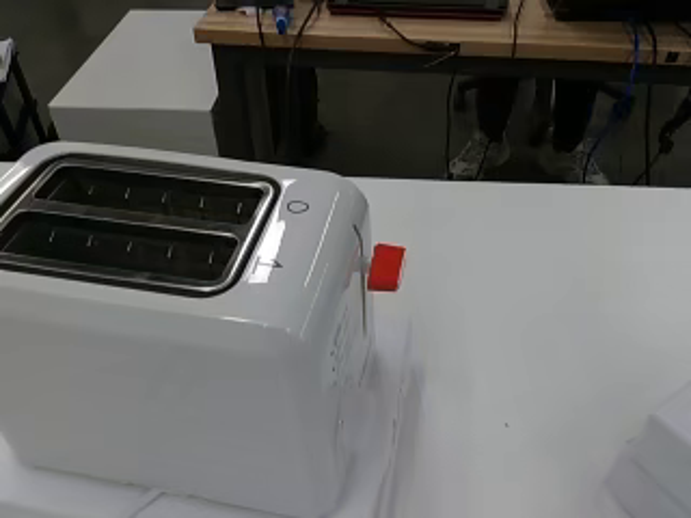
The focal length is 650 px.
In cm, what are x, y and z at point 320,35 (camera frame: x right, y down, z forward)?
(-5.6, -44.7, 131.3)

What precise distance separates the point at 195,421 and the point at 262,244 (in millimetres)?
111

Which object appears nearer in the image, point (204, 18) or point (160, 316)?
point (160, 316)

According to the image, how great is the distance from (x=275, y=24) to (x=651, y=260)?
0.95 m

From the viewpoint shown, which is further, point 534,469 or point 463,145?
point 463,145

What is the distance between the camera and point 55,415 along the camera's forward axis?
0.41 m

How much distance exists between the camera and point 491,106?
2107mm

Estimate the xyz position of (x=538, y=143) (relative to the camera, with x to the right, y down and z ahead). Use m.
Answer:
(0.675, -0.411, 2.337)

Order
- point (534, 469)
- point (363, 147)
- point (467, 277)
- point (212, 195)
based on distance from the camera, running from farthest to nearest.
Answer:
point (363, 147) > point (467, 277) > point (534, 469) > point (212, 195)

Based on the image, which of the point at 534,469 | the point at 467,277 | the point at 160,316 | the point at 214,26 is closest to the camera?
the point at 160,316

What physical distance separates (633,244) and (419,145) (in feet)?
5.76

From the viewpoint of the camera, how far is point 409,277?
2.222ft

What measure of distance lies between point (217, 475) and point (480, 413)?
24.1 centimetres

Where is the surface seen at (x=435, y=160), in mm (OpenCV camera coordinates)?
(310, -354, 2352)

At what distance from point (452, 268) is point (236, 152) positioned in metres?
1.01

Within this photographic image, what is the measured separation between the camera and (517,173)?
7.397ft

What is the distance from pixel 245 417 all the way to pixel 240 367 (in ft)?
0.14

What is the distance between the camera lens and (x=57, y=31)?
292.2 cm

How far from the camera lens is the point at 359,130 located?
8.194ft

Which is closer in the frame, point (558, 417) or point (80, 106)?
point (558, 417)

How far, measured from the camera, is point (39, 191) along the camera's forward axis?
16.27 inches

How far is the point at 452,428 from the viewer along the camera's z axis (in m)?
0.55

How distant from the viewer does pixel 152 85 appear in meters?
1.58
